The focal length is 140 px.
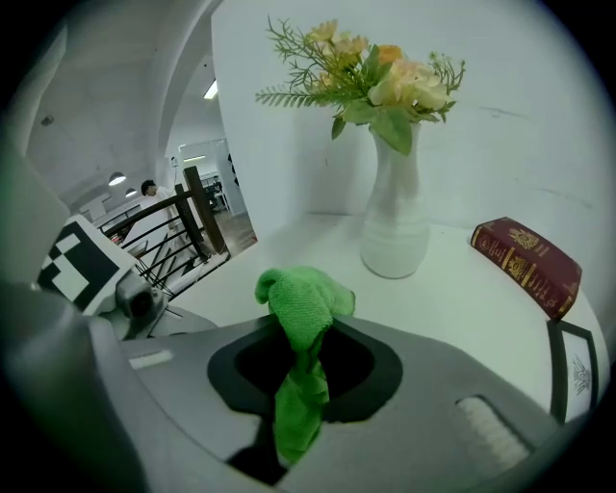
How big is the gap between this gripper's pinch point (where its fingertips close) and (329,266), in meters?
0.15

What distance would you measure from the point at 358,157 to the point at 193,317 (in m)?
0.45

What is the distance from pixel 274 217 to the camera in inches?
26.29

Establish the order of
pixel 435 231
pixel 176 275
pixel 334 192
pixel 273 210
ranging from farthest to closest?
1. pixel 176 275
2. pixel 273 210
3. pixel 334 192
4. pixel 435 231

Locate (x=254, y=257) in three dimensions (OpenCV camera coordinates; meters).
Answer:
(-0.125, 0.035, 0.327)

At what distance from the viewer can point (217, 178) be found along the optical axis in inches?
175.35

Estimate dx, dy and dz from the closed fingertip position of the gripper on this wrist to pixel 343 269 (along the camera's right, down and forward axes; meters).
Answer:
(0.066, -0.008, 0.132)

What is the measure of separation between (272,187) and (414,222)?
1.841ft

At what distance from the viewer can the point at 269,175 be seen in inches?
22.26

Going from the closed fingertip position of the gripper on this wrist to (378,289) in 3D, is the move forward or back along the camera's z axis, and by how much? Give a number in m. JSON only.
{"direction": "forward", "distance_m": 0.079}

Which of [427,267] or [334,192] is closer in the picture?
[427,267]

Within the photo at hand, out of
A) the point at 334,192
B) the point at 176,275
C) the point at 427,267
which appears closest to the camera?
the point at 427,267

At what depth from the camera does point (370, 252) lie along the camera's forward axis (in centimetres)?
19.6

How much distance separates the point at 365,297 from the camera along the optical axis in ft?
0.59

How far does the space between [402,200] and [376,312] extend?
13.4cm

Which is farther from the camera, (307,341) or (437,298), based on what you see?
(437,298)

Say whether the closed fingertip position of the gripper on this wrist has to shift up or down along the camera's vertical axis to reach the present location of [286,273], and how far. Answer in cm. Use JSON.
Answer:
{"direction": "up", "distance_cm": 3.3}

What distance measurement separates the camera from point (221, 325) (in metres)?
0.17

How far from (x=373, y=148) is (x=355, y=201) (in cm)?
15.4

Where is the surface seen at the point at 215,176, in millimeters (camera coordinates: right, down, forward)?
(-3271, -2313, 4354)

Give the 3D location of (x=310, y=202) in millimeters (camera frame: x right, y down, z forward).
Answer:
(8, -143, 511)

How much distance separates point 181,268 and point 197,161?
13.429 ft

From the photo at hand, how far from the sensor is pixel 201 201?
1.54 meters

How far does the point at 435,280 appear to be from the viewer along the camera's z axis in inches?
6.65

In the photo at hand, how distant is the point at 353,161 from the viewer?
1.179 feet

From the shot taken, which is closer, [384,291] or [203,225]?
[384,291]

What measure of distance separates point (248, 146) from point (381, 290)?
0.72 m
